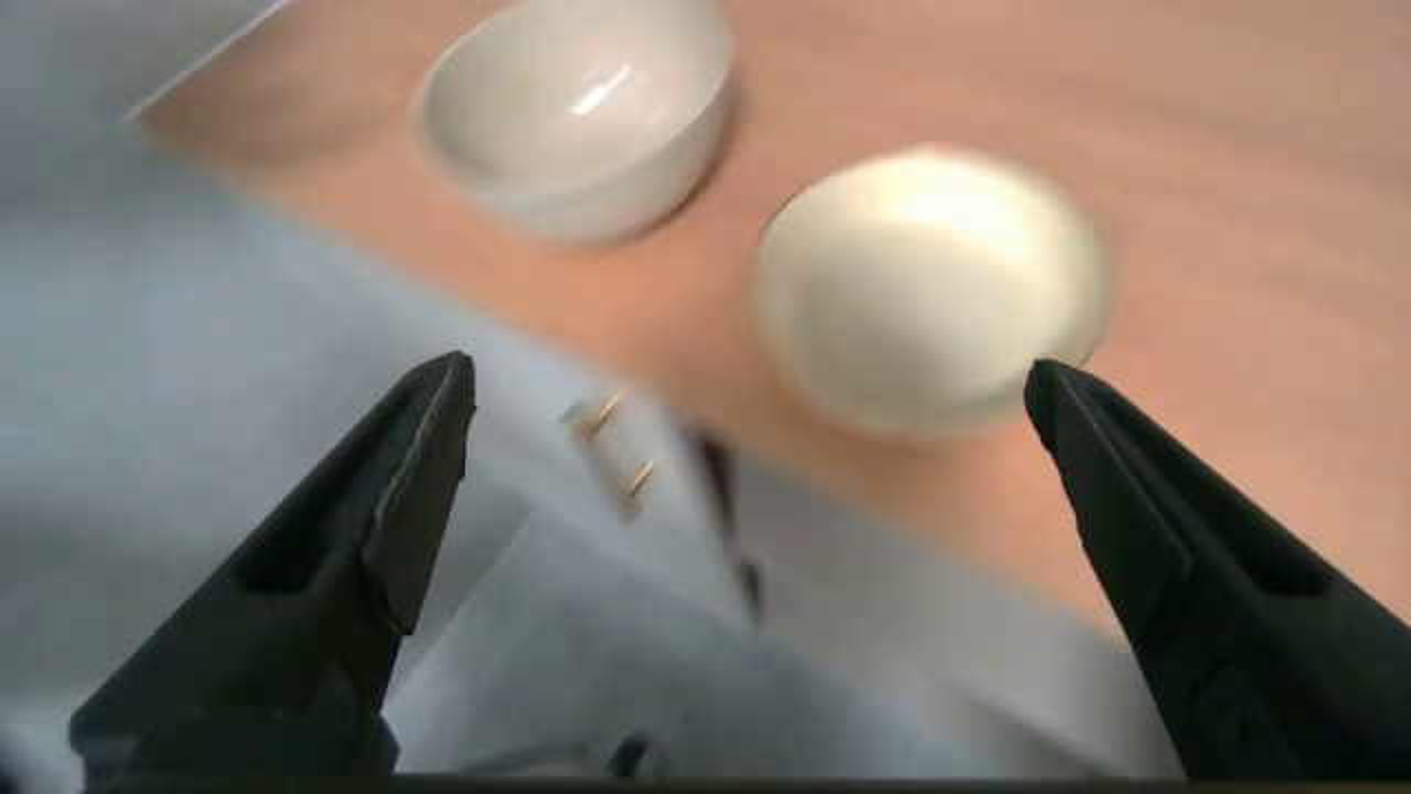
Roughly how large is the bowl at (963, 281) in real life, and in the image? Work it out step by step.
Real size ≈ 13.8 cm
Endpoints: (766, 348), (1096, 237)
Apparent size = sqrt((1096 - 766)^2 + (348 - 237)^2) = 348 px
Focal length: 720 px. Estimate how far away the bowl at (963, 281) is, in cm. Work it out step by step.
Distance = focal length * real size / apparent size = 720 * 13.8 / 348 = 28.6 cm
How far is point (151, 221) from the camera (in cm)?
53.0
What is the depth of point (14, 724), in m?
0.610
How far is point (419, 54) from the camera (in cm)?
46.0
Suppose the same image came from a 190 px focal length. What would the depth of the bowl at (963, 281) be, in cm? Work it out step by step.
Distance = focal length * real size / apparent size = 190 * 13.8 / 348 = 7.5 cm
